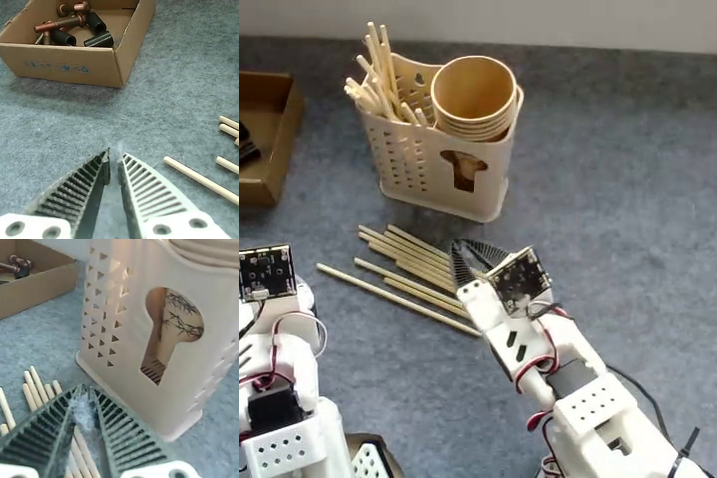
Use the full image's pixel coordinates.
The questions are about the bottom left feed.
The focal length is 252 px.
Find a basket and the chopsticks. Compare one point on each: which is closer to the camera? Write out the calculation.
Basket: at (141, 321), depth ≈ 19.1 cm
Chopsticks: at (31, 396), depth ≈ 23.4 cm
Comparison: 19.1 < 23.4
Closer to the camera: basket
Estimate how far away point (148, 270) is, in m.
0.169
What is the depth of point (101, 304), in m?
0.222
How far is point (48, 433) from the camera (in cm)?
9.2
